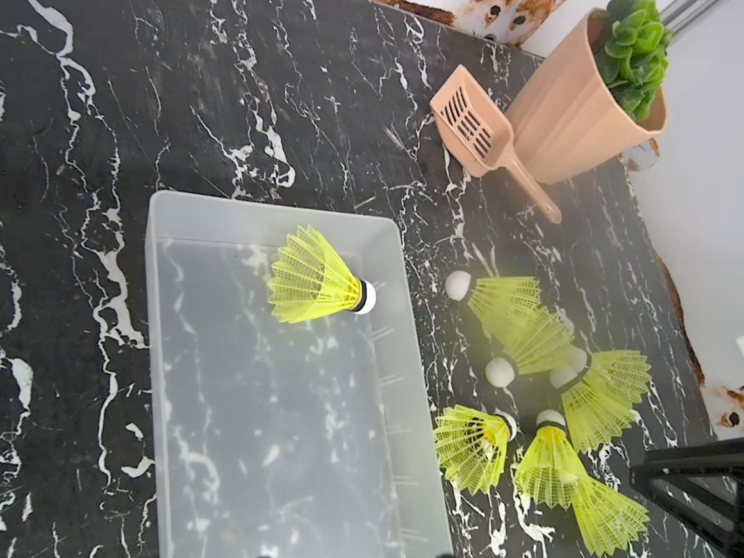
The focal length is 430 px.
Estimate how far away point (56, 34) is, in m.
0.291
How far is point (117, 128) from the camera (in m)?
0.297
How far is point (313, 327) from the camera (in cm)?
33.1
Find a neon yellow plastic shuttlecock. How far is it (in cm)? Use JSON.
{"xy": [600, 383], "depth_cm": 45.2}
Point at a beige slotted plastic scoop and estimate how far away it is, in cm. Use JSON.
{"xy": [472, 124], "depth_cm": 49.3}
